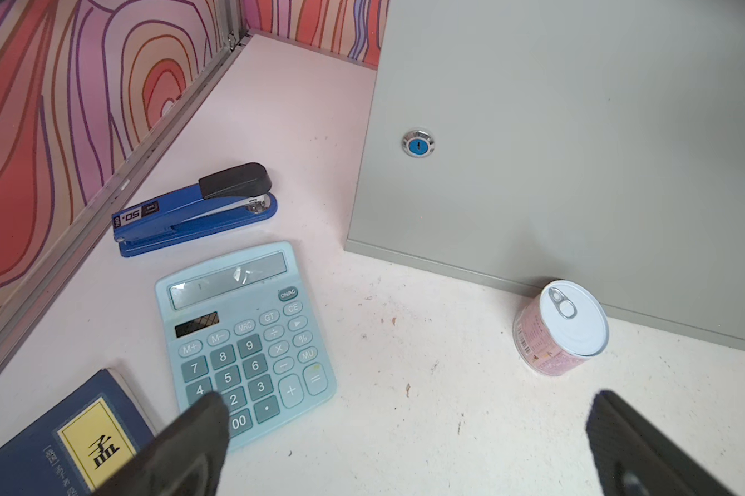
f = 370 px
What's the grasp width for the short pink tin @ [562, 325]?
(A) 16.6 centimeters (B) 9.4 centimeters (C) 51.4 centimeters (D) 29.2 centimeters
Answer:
(B)
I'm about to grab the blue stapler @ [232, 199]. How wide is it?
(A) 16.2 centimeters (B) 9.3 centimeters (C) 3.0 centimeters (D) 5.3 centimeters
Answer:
(D)
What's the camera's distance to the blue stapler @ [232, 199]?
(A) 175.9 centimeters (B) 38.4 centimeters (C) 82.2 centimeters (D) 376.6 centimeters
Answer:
(B)
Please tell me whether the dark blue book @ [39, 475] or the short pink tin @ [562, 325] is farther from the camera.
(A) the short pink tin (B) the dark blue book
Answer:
(A)
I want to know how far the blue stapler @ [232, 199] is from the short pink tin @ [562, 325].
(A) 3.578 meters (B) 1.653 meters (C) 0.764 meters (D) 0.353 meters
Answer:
(D)
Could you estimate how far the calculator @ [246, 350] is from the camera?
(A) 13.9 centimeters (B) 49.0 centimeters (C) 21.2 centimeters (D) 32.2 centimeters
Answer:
(D)
